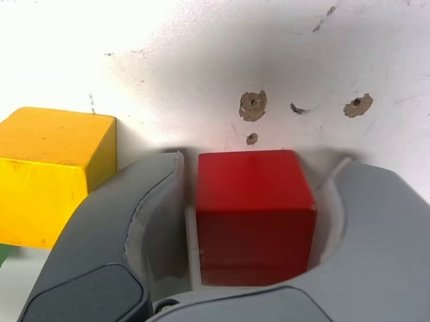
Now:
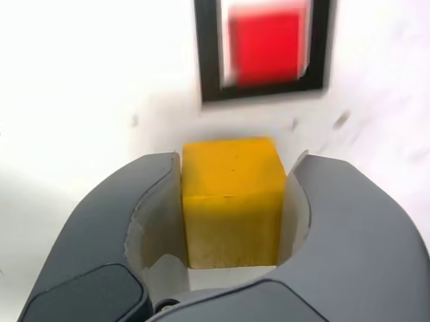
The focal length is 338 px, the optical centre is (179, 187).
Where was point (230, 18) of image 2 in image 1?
out of view
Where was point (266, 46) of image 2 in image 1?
out of view
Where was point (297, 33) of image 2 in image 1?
out of view
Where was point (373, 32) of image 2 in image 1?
out of view
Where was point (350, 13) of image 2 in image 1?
out of view
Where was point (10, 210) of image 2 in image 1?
out of view
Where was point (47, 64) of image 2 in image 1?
out of view
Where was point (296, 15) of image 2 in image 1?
out of view
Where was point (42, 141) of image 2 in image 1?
out of view
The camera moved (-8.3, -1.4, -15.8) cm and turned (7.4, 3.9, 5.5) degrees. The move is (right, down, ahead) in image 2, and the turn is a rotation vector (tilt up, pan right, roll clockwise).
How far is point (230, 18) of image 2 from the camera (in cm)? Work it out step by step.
Match in image 1: out of view, so can't triangulate
Depth by eye ≈ 23.1 cm
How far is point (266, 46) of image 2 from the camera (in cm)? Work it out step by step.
Match in image 1: out of view, so can't triangulate
Depth by eye ≈ 24.0 cm
